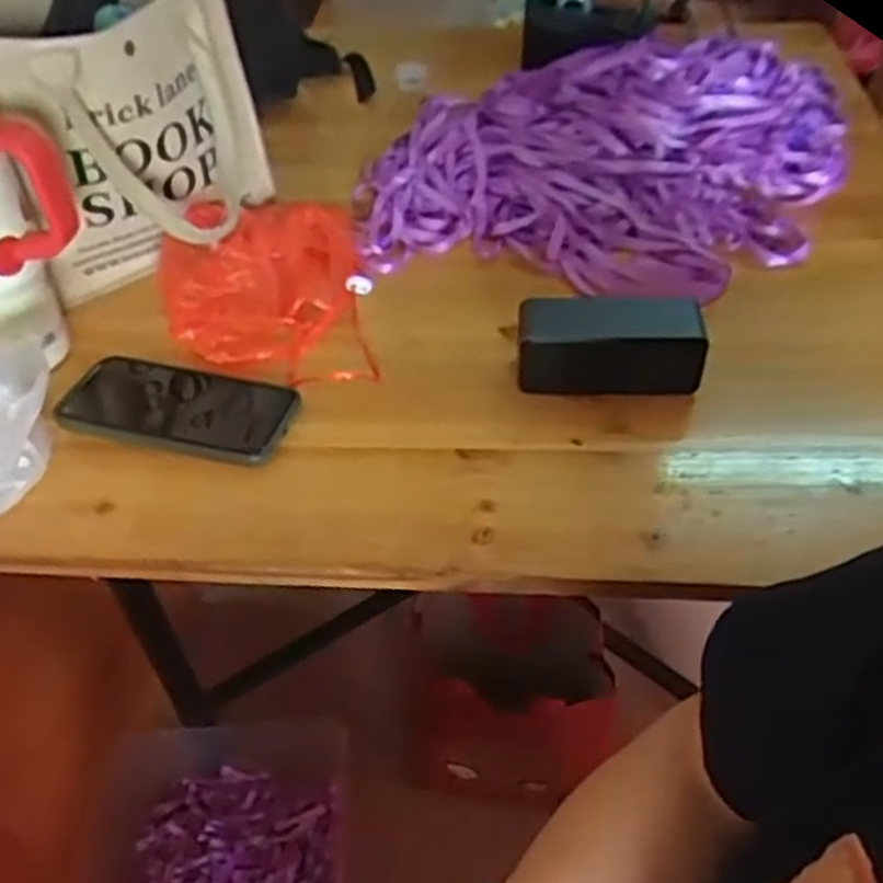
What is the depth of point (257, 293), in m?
0.672
